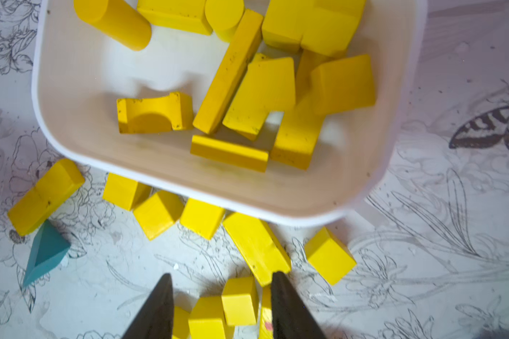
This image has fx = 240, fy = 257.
1. After releasing the yellow block located at (60, 182), which way in the camera image should the wrist move to get to the yellow cube located at (329, 257), left or right?
A: left
B: right
B
2. If you ran np.fliplr on the photo, which side would the yellow block located at (60, 182) appear on, left or right?
A: right
B: left
A
3. Turning the photo 90 degrees so its right edge becomes the bottom, would the yellow cube located at (329, 257) be above or below the gripper?
A: below
B: above
A
